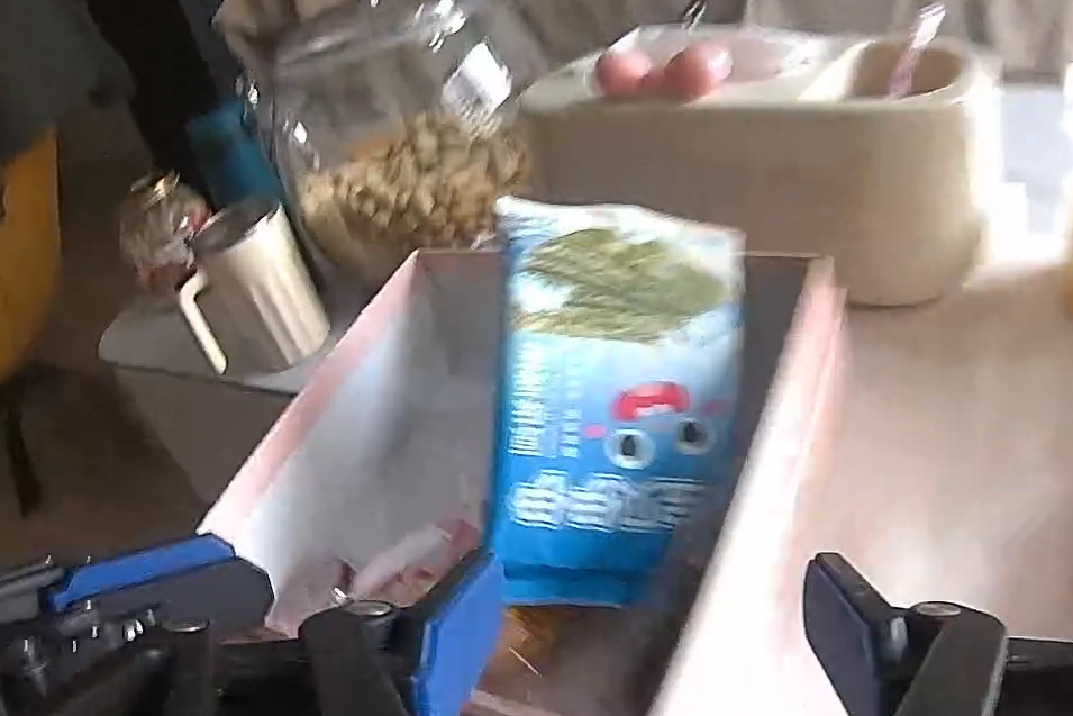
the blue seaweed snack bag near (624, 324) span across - 8.3 cm
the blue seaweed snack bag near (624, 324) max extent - 14.4 cm
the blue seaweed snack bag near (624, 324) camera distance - 29.5 cm
